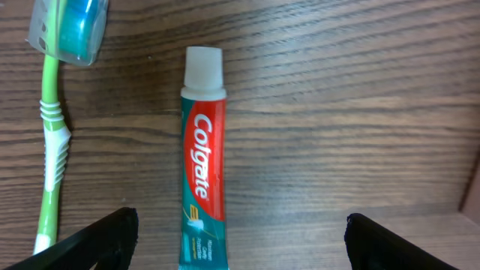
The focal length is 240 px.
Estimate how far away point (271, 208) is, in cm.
15.8
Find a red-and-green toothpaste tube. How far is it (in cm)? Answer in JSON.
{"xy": [204, 93], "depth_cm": 11.1}
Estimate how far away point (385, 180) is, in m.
0.154
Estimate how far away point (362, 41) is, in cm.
12.6
